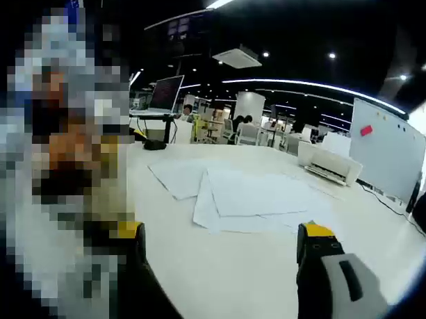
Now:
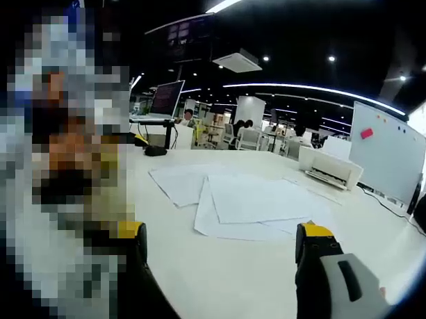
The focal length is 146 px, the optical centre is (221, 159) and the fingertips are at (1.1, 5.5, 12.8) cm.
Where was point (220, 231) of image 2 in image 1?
[220, 224]
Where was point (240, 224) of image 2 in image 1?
[240, 217]
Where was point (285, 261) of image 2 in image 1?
[286, 256]
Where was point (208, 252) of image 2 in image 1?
[208, 245]
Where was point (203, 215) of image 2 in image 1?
[203, 208]
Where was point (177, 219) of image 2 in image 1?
[176, 212]
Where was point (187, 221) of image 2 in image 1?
[187, 214]
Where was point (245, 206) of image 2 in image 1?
[244, 200]
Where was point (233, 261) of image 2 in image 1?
[232, 255]
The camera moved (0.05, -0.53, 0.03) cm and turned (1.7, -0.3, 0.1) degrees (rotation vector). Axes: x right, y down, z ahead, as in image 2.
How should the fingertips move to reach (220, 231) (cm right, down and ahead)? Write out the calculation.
Match in image 1: (220, 224)
Lens distortion: small
Without the rotation = (220, 224) rotated by (-1.7, 0.3, -0.1) degrees = (221, 229)
Parallax in y = 229 - 231 = -2 px, too small to triangulate
Estimated depth ≈ 23.0 cm
Right of the camera ≈ -0.1 cm
Down from the camera ≈ 12.3 cm
From the fingertips = (right, down, depth) - fingertips = (-0.1, 12.3, 23.0) - (1.1, 5.5, 12.8) = (-1.2, 6.8, 10.2) cm
Would the fingertips close on that exact spot? no
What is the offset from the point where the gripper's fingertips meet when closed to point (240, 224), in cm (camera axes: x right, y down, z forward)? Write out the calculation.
Match in image 1: (240, 217)
Lens distortion: small
Without the rotation = (240, 217) rotated by (-1.7, 0.3, -0.1) degrees = (241, 222)
Parallax in y = 222 - 224 = -2 px, too small to triangulate
Estimated depth ≈ 25.6 cm
Right of the camera ≈ 3.7 cm
Down from the camera ≈ 12.2 cm
From the fingertips = (right, down, depth) - fingertips = (3.7, 12.2, 25.6) - (1.1, 5.5, 12.8) = (2.6, 6.7, 12.8) cm
Would the fingertips close on that exact spot? no
